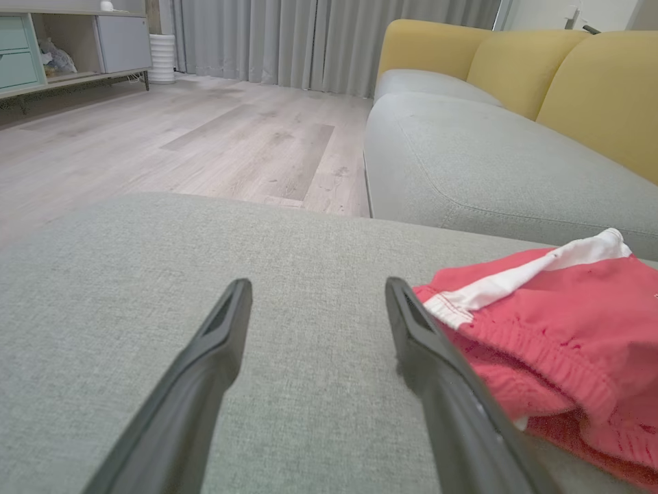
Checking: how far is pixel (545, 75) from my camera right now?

1.40m

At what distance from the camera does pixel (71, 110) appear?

1.85m

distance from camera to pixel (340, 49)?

3.21m

